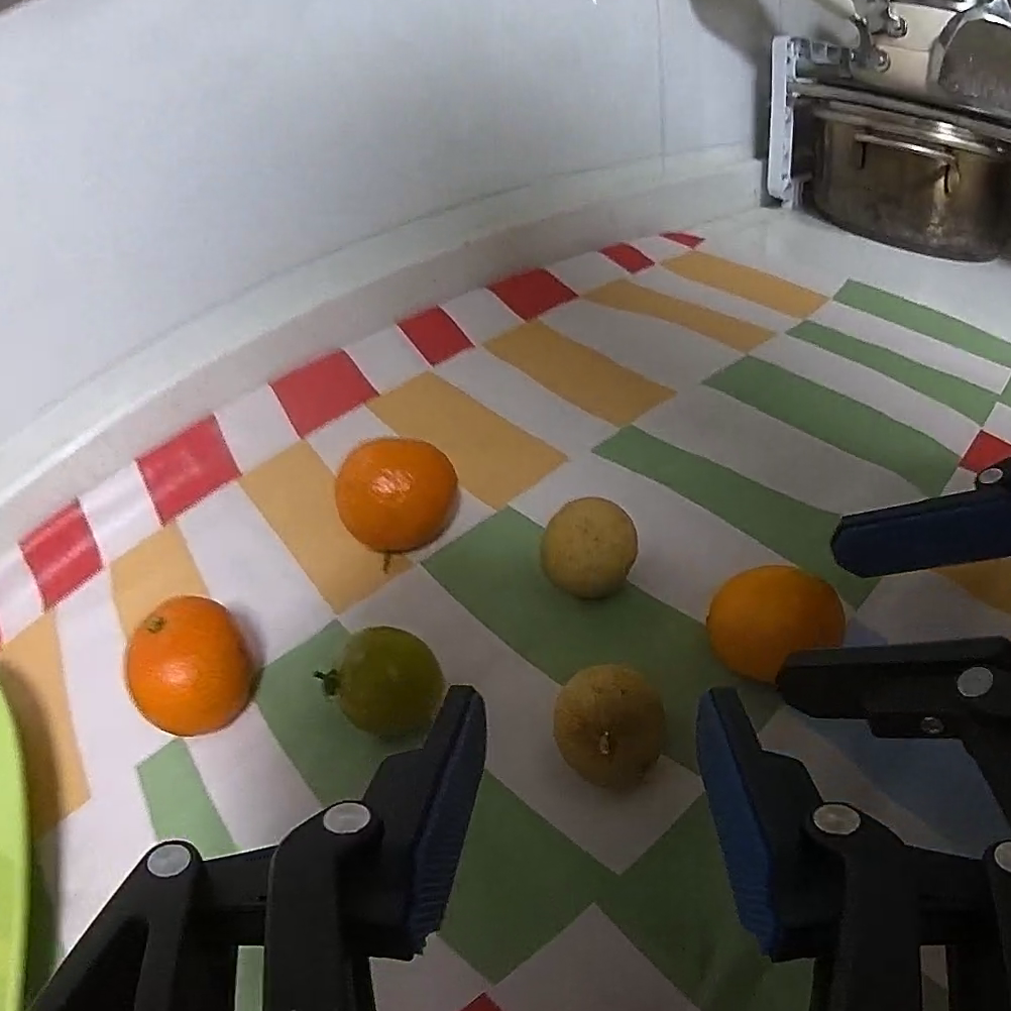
If the photo is flipped horizontally, on which side of the brown round fruit @ (605, 713) would the small orange fruit @ (191, 672) appear: left or right? Answer: Right
Which is horizontally closer to the right edge of the image, the brown round fruit @ (605, 713) or the green fruit @ (386, 681)? Answer: The brown round fruit
Is the small orange fruit @ (191, 672) lost if only the right half of the frame is kept? Answer: Yes
